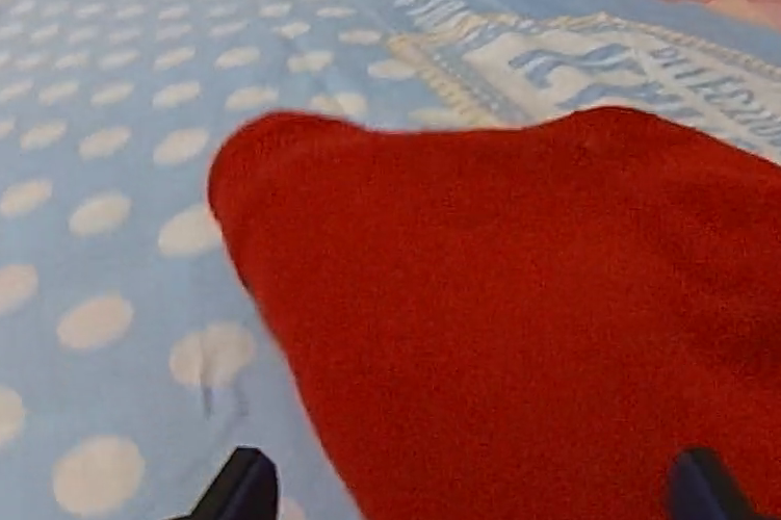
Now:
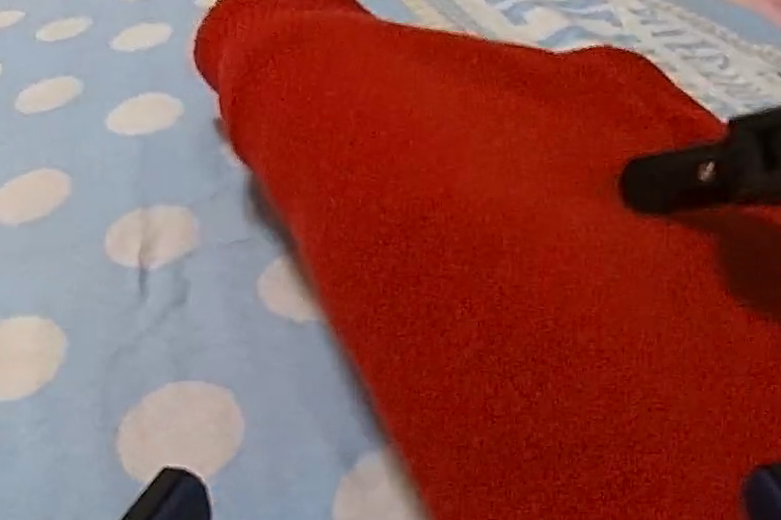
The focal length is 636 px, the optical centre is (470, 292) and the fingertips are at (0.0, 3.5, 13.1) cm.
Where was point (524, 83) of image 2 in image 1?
[518, 175]
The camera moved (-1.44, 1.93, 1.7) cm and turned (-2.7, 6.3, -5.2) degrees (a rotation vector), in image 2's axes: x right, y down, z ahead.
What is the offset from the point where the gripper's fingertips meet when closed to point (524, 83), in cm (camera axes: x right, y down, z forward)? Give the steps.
Match in image 1: (518, 175)
Lens distortion: too large to triangulate
Depth ~ 20.1 cm
Right of the camera ~ 1.8 cm
Down from the camera ~ -6.9 cm
Offset = (right, down, depth) - fingertips = (1.8, -6.9, 20.1) - (0.0, 3.5, 13.1) = (1.8, -10.4, 7.0) cm
Would the fingertips close on that exact spot? no
